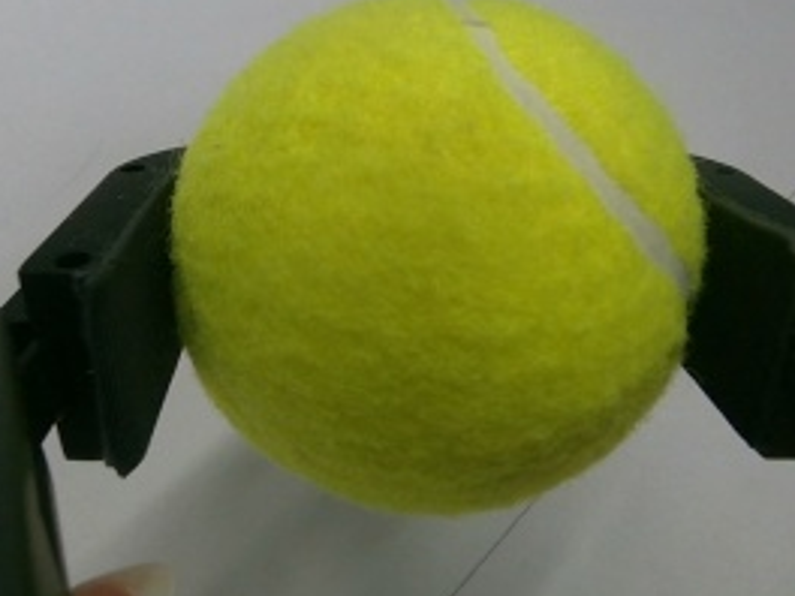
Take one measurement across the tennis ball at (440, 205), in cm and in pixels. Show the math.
Real size ≈ 4.9 cm
Edge pixels: (416, 509), (456, 4)
Apparent size = sqrt((456 - 416)^2 + (509 - 4)^2) = 507 px
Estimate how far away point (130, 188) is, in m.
0.09
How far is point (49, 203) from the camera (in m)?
0.17
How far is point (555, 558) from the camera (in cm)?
14.0
